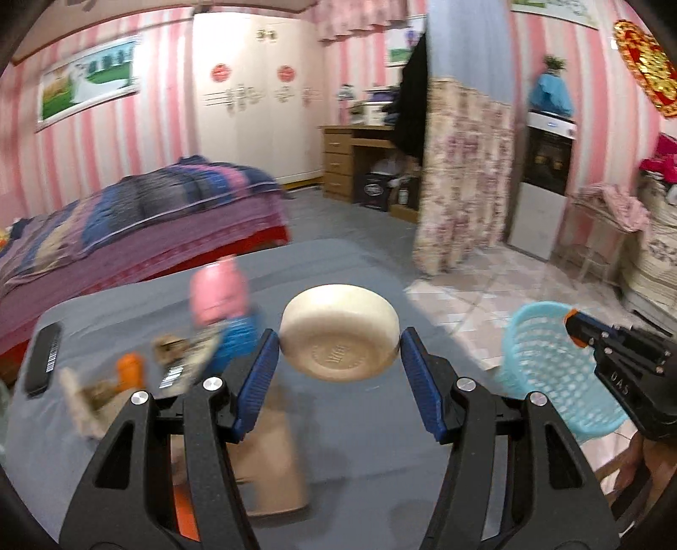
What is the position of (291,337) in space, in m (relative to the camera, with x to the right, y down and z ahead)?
(-0.020, 0.030, 0.110)

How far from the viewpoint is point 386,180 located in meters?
2.110

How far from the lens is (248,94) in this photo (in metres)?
2.098

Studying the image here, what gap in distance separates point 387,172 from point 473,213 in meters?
1.125

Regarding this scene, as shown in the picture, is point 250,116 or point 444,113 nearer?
point 444,113

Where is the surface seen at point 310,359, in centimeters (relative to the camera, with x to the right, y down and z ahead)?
(-1.3, 4.1, 11.5)

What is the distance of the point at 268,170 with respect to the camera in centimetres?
262.5

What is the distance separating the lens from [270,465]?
16.9 cm

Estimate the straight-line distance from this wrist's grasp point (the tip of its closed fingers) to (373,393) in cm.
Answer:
14.4

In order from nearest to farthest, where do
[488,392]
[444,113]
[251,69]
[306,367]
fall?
[488,392], [306,367], [444,113], [251,69]

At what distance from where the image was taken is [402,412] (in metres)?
0.217

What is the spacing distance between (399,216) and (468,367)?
1.921m

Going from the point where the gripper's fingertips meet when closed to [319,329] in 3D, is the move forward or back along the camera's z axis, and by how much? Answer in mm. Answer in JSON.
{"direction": "back", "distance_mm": 25}

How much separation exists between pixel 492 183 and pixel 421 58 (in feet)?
2.980

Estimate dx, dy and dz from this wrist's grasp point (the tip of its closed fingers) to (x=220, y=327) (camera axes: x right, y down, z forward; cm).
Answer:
(-10.7, 1.8, 8.7)

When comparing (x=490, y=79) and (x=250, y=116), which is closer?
(x=490, y=79)

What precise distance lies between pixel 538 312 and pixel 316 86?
321.0 centimetres

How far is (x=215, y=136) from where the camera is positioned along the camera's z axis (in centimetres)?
208.2

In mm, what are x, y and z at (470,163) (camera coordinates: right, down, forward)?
(618, -497, 1043)

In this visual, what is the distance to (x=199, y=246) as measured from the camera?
3.568 feet

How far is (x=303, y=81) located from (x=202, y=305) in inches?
120.85

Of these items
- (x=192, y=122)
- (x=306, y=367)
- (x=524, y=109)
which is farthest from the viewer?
(x=192, y=122)

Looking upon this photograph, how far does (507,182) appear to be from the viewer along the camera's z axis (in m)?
1.316

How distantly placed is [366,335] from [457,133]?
1.099 metres

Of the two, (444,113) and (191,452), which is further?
(444,113)

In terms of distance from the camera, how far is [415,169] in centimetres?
181.8

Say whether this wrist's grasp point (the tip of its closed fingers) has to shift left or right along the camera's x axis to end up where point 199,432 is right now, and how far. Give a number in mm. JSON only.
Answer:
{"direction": "left", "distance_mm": 35}
